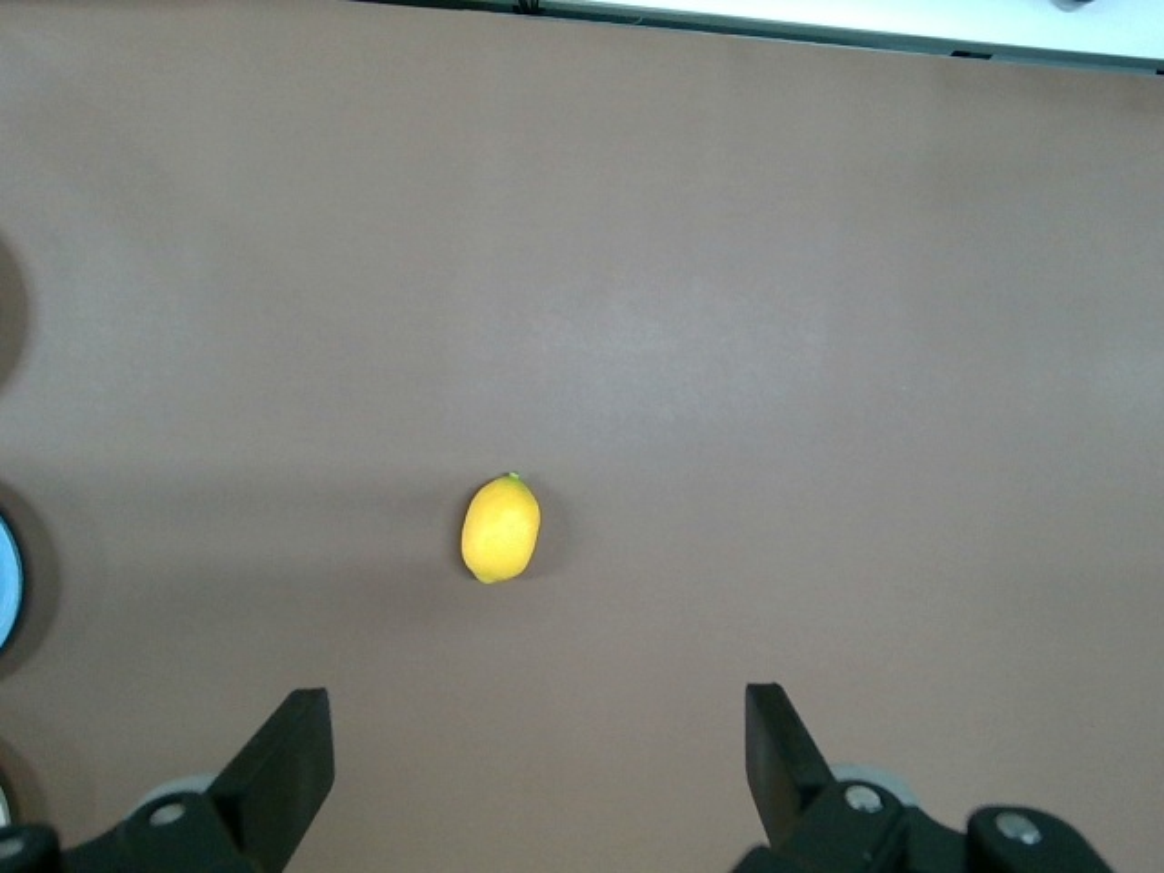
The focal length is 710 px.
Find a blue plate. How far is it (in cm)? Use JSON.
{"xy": [10, 555], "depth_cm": 55.9}
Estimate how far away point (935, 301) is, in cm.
63.2
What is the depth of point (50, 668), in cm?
59.1
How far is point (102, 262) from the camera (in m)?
0.581
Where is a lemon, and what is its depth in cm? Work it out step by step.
Pixel: (502, 519)
Edges: (501, 477), (501, 581)
Span in pixels = 581 - 477 = 104 px
True span ≈ 8.3 cm
Distance = focal length · true span / span in pixels = 710 · 8.3 / 104 = 56.7 cm
